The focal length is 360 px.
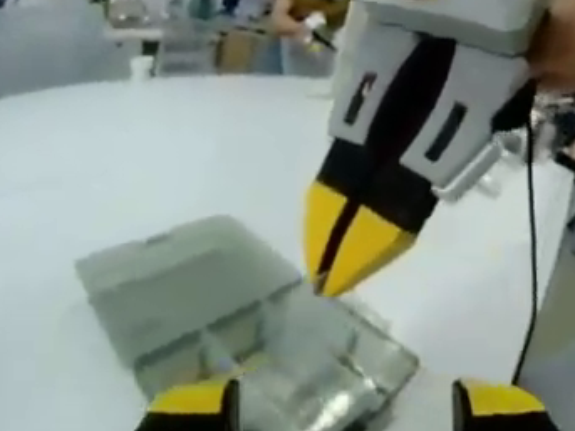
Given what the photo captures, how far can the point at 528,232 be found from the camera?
1.870ft

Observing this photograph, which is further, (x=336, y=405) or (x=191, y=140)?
(x=191, y=140)

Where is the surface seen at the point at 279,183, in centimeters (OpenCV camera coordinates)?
(-1.3, -4.8, 54.0)

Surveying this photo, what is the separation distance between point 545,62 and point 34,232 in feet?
1.54

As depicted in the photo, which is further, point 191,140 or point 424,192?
point 191,140

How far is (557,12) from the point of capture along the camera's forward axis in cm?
10.4

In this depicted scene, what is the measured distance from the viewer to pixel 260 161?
59.9cm

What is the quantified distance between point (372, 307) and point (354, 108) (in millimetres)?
237

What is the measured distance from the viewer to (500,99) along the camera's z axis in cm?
11.2

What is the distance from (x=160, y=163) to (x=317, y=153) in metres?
0.30

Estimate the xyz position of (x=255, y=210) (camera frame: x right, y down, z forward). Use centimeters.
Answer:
(-4.1, -0.7, 46.0)

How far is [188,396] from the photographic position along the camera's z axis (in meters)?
0.10

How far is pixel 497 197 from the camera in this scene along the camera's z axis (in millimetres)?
694

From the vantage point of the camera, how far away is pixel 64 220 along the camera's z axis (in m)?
0.37

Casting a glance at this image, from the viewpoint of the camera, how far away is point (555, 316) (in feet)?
5.60

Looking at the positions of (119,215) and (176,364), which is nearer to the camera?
(176,364)

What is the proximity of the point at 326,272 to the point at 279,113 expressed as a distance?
79.4 cm
